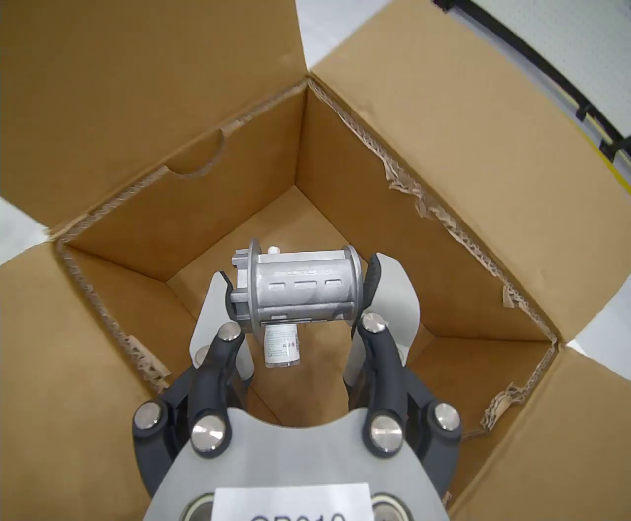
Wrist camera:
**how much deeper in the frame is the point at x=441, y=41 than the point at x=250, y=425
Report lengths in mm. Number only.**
118

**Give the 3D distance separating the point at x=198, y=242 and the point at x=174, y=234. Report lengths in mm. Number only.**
47

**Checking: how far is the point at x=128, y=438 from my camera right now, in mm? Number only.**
121

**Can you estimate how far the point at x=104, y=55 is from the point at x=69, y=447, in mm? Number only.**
201

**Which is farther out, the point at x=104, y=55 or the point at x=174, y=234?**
point at x=174, y=234

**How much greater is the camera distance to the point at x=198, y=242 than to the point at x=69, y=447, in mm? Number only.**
168

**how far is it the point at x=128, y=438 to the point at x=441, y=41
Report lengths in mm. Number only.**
350

